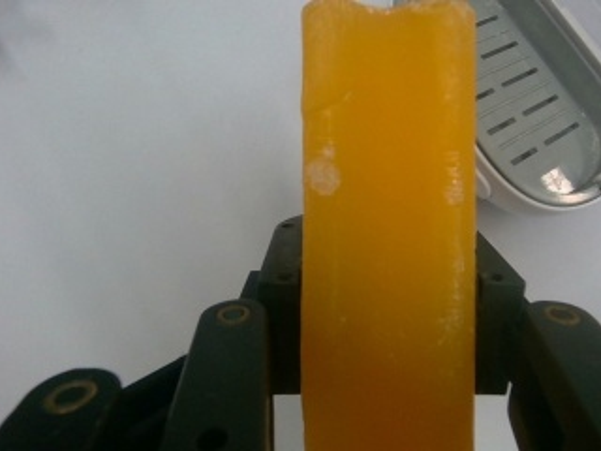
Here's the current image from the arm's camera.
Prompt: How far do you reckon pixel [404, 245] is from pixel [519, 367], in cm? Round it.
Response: 3 cm

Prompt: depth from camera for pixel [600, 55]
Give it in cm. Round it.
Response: 17 cm

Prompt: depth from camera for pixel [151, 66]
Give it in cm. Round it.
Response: 23 cm

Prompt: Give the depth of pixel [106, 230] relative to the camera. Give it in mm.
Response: 219 mm

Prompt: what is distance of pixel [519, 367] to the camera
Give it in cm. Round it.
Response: 7 cm

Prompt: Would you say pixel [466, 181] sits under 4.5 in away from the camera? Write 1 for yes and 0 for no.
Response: 1

